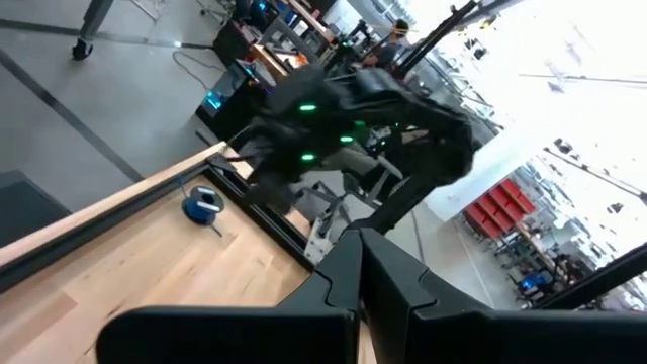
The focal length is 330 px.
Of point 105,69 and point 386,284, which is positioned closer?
point 386,284

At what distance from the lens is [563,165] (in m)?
4.65

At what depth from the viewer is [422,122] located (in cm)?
49.1

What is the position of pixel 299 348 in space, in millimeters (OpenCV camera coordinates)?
(-3, 18, 36)

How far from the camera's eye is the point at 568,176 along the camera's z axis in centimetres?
462.1

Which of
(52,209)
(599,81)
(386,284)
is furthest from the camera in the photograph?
(599,81)

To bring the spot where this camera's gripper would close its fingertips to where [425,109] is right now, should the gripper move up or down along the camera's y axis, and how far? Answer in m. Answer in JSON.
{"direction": "up", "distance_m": 0.129}

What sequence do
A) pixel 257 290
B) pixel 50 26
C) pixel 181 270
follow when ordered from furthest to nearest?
pixel 50 26, pixel 257 290, pixel 181 270

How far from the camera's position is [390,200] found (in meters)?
0.67

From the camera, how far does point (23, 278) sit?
0.34 meters

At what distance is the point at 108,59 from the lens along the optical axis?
6.784 ft

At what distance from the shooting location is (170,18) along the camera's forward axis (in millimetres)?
3280

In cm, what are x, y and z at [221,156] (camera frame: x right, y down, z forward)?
(-24.2, -6.6, 76.4)

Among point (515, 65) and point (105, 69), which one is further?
point (515, 65)

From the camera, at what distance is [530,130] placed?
187.27 inches

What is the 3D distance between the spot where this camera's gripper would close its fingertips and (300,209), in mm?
2569

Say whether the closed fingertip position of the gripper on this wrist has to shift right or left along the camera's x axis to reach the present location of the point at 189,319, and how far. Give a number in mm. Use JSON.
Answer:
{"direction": "left", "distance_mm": 25}

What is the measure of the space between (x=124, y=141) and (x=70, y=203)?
53.6 centimetres

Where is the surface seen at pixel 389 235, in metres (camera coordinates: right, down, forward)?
(0.709, 0.557, 3.624)

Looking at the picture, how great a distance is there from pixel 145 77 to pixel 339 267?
2.62 meters

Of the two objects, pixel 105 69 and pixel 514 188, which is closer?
pixel 105 69

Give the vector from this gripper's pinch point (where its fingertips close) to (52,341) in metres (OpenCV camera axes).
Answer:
(-0.288, 0.140, 0.220)

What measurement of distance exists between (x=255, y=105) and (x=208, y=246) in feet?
6.00

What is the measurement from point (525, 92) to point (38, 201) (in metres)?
5.50

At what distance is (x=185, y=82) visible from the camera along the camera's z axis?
8.656 ft

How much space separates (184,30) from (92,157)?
7.924 feet

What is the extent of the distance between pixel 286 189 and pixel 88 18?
2004mm
